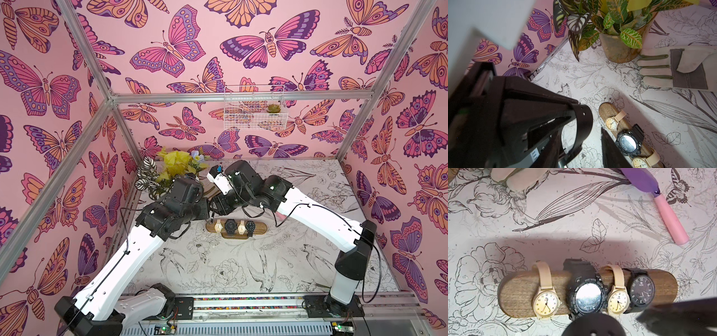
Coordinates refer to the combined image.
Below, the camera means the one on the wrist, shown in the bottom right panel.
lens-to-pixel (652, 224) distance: 460 millimeters
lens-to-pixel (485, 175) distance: 337 millimeters
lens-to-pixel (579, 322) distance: 92 millimeters
